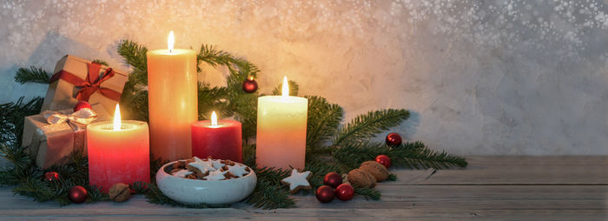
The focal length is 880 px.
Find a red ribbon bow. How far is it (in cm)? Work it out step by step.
Pixel: (89, 83)
Endpoints: (53, 75), (120, 93)
Size in the image = √((120 - 53)² + (93 - 75)²) = 69 px
Physical size ≈ 10.8 cm
Distance from the camera = focal length × physical size / size in the image = 880 × 10.8 / 69 = 137.7 cm
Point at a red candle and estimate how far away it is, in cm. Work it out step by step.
Pixel: (118, 152)
Endpoints: (107, 191), (117, 105)
Size in the image = √((117 - 107)² + (191 - 105)²) = 87 px
Physical size ≈ 12.2 cm
Distance from the camera = focal length × physical size / size in the image = 880 × 12.2 / 87 = 123.4 cm
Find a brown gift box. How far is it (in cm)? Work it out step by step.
Pixel: (83, 84)
Endpoints: (49, 87), (126, 81)
Size in the image = √((126 - 49)² + (87 - 81)²) = 77 px
Physical size ≈ 12.1 cm
Distance from the camera = focal length × physical size / size in the image = 880 × 12.1 / 77 = 138.3 cm
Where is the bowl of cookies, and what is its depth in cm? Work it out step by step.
Pixel: (206, 181)
Endpoints: (156, 180), (256, 182)
Size in the image = √((256 - 156)² + (182 - 180)²) = 100 px
Physical size ≈ 13.5 cm
Distance from the camera = focal length × physical size / size in the image = 880 × 13.5 / 100 = 118.8 cm
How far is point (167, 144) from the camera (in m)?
1.359
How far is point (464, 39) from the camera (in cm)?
149.1
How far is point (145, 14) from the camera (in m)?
1.470
